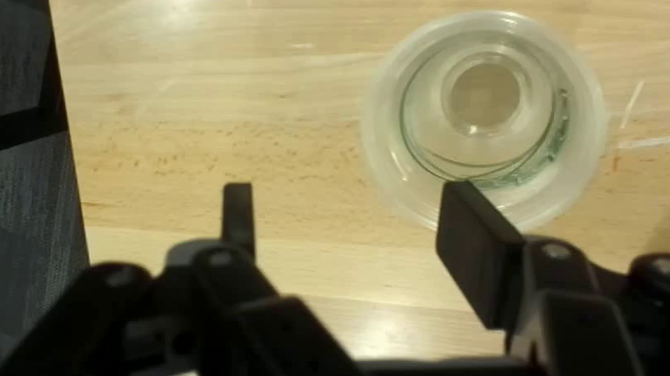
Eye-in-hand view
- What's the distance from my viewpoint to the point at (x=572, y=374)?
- It's roughly 8.6 centimeters from the lens.
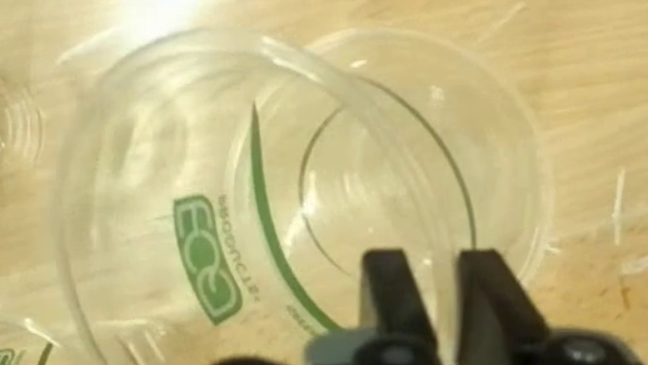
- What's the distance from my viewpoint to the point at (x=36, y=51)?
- It's roughly 42.5 centimeters from the lens.
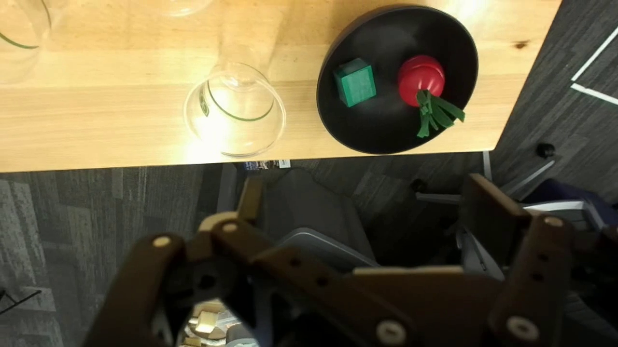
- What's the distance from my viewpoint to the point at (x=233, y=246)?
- It's roughly 10.3 centimeters from the lens.
